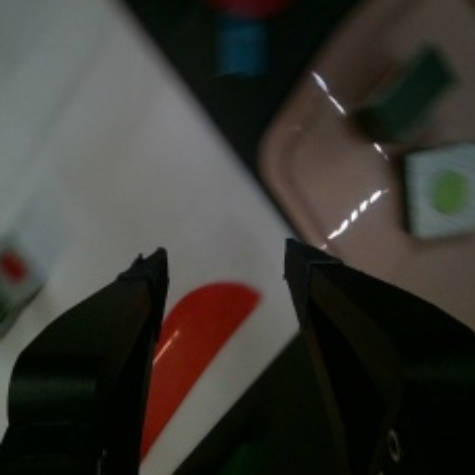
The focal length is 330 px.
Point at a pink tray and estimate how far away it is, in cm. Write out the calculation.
Pixel: (342, 191)
Opposite edges: (264, 141), (457, 141)
Size in pixels = 457 - 264 = 193 px
True size ~ 12.2 cm
Distance from the camera = focal length * true size / size in pixels = 330 * 12.2 / 193 = 20.9 cm
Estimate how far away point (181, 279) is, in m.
0.24
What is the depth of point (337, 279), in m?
0.10
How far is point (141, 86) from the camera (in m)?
0.23
